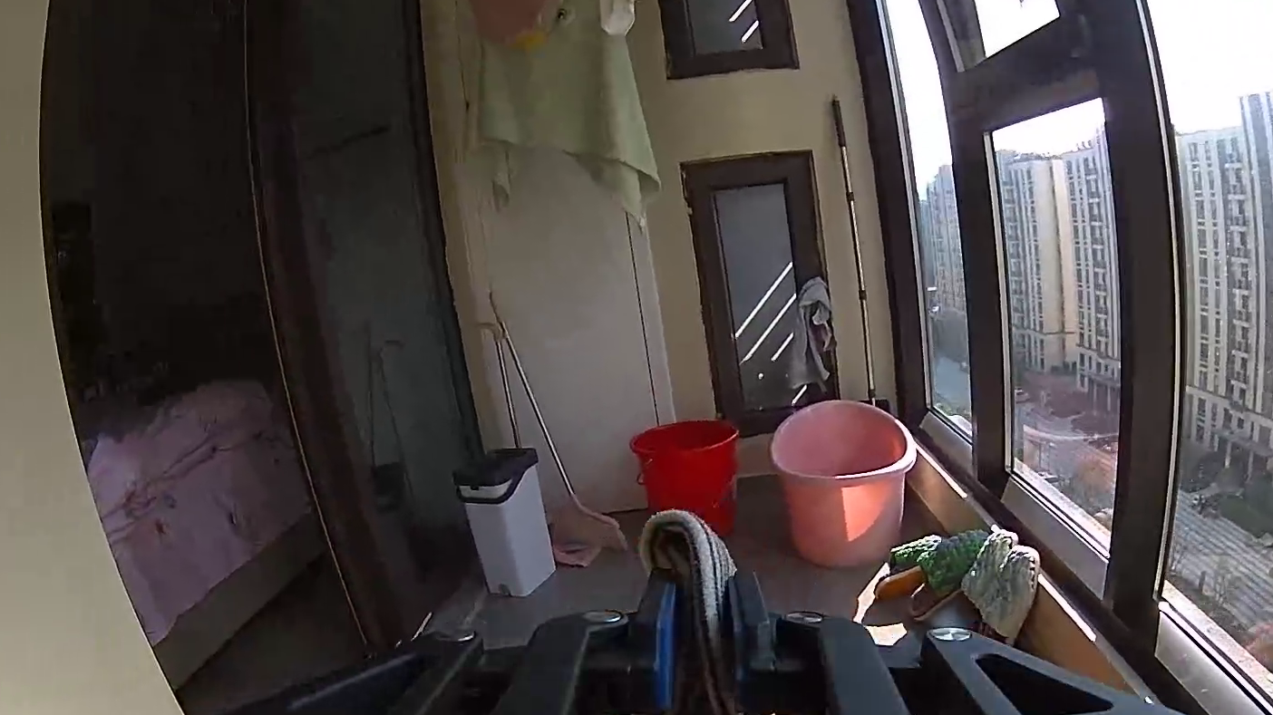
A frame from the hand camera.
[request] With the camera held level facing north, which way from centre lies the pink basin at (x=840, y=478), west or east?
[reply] east
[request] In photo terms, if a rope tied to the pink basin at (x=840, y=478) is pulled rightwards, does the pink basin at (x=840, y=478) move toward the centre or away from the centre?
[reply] away from the centre
